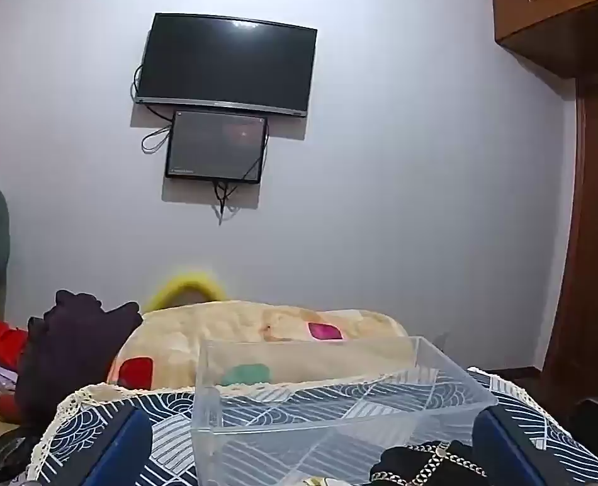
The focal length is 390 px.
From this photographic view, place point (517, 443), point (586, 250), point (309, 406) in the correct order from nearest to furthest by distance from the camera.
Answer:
point (517, 443) < point (309, 406) < point (586, 250)

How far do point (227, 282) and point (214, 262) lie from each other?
0.104 m

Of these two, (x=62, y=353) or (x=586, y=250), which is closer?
(x=62, y=353)

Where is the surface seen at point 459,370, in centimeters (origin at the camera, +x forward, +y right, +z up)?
(34.5, 15.9, -12.3)

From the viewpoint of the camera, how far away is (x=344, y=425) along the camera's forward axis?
256mm

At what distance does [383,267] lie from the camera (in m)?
1.839

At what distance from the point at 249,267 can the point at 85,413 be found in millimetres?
1360

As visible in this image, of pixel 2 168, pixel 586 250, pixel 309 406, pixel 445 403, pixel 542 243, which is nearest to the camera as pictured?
pixel 445 403

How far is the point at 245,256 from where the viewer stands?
168.7cm

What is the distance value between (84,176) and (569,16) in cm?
238.5

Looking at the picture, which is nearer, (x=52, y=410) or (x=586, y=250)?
(x=52, y=410)

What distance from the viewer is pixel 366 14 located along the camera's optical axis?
5.537 feet

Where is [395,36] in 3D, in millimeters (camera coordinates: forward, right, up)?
(1733, 471, 1067)

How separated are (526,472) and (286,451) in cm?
21.5

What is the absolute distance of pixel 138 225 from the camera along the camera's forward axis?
156.3 centimetres

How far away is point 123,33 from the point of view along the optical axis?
144.8 cm

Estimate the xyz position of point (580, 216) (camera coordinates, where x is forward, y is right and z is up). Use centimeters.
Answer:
(195.5, 173.9, 23.1)

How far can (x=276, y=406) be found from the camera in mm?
398

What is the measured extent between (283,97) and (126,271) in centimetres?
100.3

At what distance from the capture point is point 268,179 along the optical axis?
5.488ft

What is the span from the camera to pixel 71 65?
1.407 metres

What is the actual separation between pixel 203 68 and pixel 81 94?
0.557m

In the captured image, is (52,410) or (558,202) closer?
(52,410)
